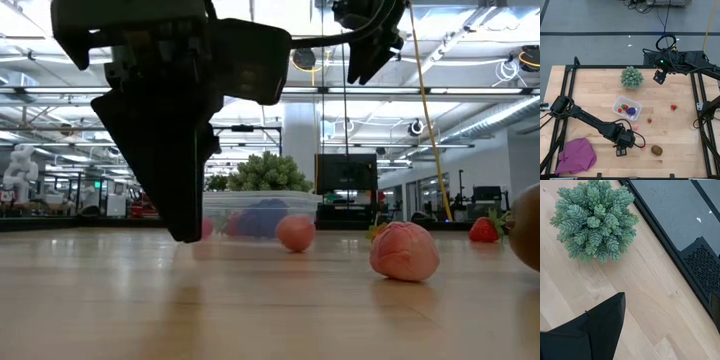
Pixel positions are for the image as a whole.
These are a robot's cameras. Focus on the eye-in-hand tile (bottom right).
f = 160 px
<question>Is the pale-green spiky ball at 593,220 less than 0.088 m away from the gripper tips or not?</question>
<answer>no</answer>
